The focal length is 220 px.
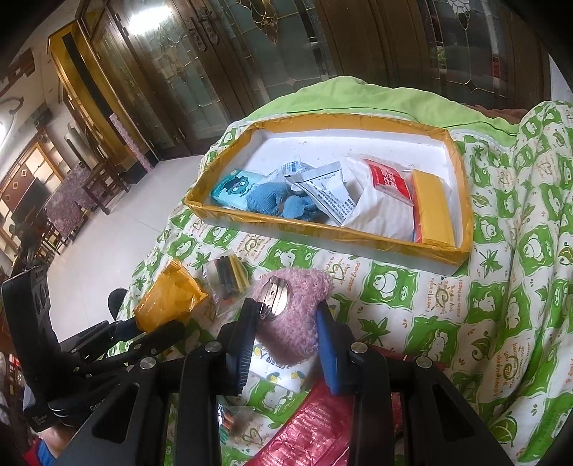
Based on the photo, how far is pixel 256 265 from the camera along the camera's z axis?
21.1 cm

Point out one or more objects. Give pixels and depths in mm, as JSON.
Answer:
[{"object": "yellow-edged white tray", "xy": [462, 201], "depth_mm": 140}, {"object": "metal clasp", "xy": [275, 297], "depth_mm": 114}, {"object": "yellow block", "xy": [432, 212], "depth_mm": 152}, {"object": "teal tissue pack", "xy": [233, 190], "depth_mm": 257}]

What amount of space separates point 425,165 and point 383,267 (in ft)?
0.486

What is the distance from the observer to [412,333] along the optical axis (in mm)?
134

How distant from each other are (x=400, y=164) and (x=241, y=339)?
0.250 meters

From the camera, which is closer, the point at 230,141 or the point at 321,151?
the point at 321,151

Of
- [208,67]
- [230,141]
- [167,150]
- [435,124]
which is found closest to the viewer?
[435,124]

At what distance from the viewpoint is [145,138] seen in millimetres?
1960

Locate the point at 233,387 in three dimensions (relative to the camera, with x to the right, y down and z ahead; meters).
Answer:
(-0.017, 0.048, 0.063)

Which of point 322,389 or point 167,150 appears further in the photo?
point 167,150

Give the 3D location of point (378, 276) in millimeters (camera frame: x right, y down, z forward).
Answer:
(79, 24, 168)

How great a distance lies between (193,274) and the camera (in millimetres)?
229

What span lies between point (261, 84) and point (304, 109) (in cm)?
92.7

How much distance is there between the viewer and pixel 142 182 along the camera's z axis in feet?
6.641

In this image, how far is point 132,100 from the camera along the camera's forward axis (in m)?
1.471

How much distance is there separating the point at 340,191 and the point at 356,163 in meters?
0.035

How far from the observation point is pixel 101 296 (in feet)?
3.785

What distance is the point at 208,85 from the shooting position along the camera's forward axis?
42.70 inches
